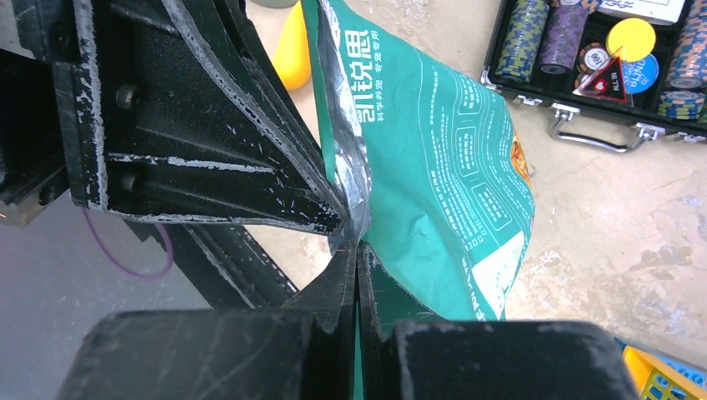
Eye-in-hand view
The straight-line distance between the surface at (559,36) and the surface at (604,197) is 203 millimeters.
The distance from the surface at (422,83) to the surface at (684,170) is 443 millimeters.
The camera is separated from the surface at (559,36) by 404 millimeters.
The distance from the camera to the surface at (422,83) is 189 millimeters.
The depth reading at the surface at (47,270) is 543 millimeters.
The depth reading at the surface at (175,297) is 519 millimeters.
